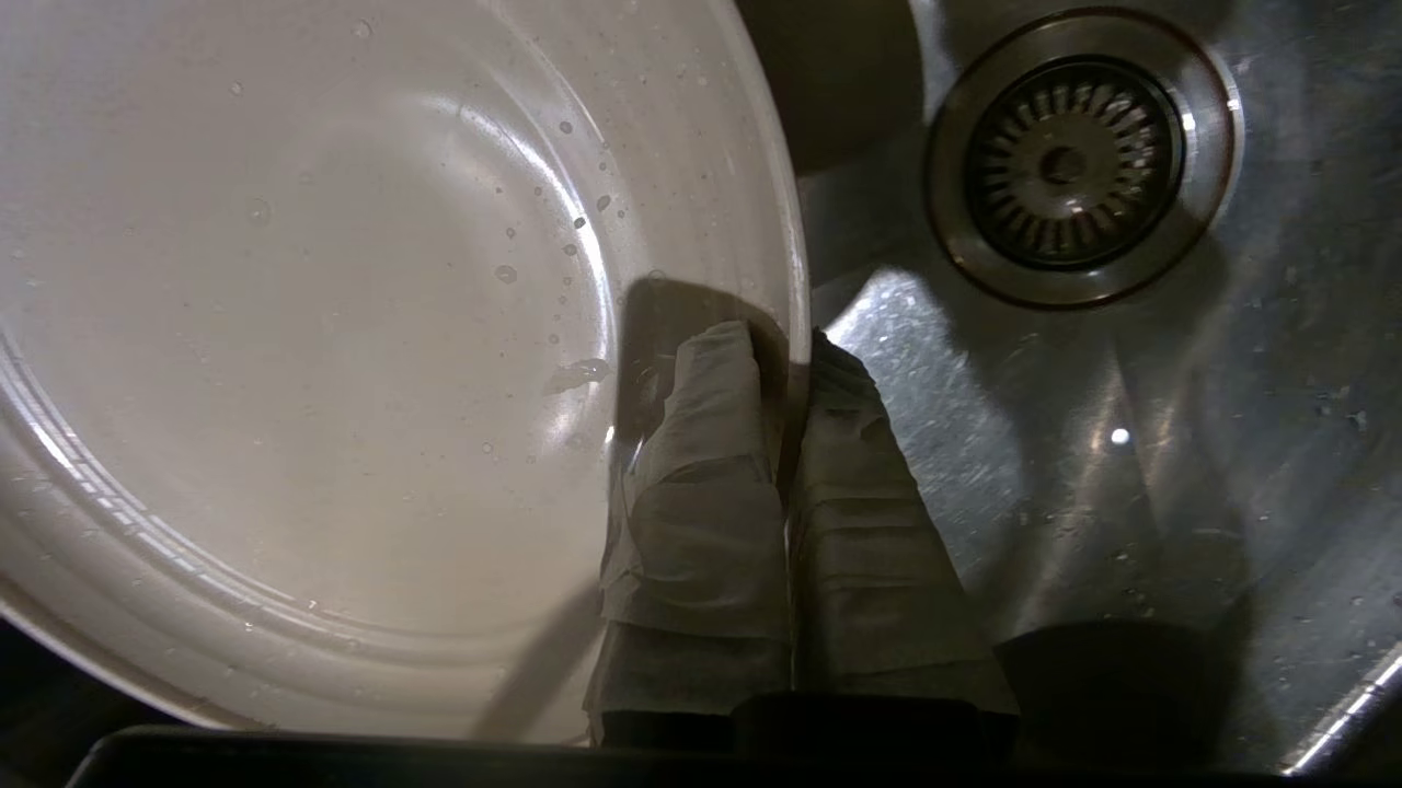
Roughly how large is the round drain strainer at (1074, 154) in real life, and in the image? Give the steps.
Real size ≈ 11.1 cm
Edges: (976, 64), (1183, 253)
Size in pixels = sqrt((1183 - 976)^2 + (253 - 64)^2) = 280 px
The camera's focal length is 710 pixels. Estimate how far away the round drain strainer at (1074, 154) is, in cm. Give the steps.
Distance from the camera = focal length * real size / size in pixels = 710 * 11.1 / 280 = 28.1 cm
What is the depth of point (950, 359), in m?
0.305
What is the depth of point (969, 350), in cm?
30.3
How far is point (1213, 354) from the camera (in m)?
0.284
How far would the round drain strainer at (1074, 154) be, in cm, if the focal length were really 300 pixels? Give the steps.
Distance from the camera = focal length * real size / size in pixels = 300 * 11.1 / 280 = 11.9 cm
